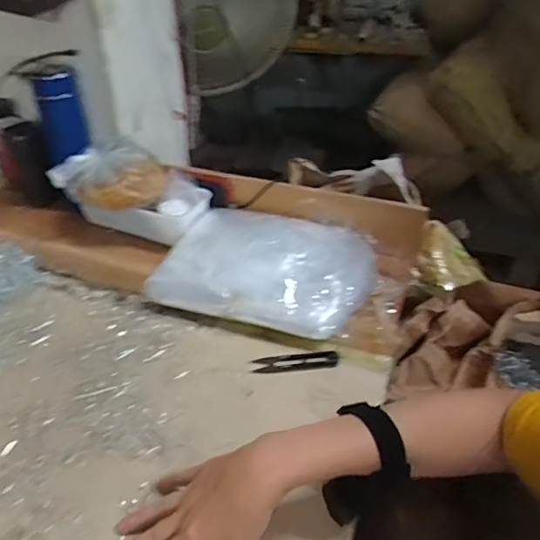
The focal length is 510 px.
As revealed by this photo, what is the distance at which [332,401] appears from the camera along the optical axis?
1.814 ft

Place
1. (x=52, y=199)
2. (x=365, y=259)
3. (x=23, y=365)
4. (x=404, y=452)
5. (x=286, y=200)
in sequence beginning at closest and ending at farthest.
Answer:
(x=404, y=452) → (x=23, y=365) → (x=365, y=259) → (x=286, y=200) → (x=52, y=199)

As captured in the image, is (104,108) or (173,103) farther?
(173,103)

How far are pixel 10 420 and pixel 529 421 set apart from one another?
499mm

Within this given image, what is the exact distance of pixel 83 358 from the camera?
0.61 metres

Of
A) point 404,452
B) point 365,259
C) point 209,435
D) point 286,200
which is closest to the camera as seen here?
point 404,452

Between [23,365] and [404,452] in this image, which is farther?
[23,365]

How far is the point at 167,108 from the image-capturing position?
2.934 feet

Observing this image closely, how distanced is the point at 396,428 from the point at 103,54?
640 mm

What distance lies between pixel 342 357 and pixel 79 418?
294 millimetres

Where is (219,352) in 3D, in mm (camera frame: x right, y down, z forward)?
(-61, 98, 608)

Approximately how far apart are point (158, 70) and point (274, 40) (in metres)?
0.43

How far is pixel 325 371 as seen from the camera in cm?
57.8

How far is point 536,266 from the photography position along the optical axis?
1.47 meters

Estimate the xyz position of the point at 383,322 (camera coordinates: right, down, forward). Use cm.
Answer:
(14.0, 6.5, 62.9)

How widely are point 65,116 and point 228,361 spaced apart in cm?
46.1

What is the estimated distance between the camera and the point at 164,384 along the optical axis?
0.57 meters

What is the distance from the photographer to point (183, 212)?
0.73 meters

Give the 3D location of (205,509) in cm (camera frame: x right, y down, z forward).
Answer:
(-5.0, 18.5, 39.3)

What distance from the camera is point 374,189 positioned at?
1228 mm

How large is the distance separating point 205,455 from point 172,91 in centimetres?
63.5

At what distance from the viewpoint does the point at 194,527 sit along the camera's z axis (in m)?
0.39
